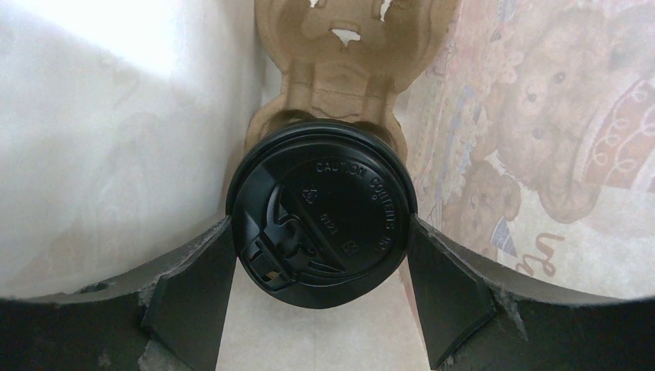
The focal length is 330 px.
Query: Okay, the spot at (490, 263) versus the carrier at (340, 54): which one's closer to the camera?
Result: The spot at (490, 263).
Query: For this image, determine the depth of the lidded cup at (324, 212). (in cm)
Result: 14.0 centimeters.
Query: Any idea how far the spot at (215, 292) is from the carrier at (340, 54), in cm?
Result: 11.7 centimeters.
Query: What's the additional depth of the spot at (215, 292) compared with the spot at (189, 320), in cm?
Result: 2.1 centimeters.
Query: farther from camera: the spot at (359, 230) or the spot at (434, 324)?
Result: The spot at (359, 230).
